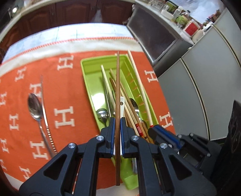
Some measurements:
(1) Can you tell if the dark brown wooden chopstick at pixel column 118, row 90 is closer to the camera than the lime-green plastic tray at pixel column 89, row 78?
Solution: Yes.
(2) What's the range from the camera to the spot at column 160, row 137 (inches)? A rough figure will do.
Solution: 5 inches.
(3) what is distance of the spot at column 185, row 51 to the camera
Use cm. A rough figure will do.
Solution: 47 centimetres.
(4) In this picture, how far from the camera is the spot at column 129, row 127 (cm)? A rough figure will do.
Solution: 10 centimetres.
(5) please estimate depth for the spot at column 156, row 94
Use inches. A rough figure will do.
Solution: 11 inches.
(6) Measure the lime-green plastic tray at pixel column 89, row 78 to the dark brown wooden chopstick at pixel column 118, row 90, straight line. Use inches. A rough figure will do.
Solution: 5 inches.
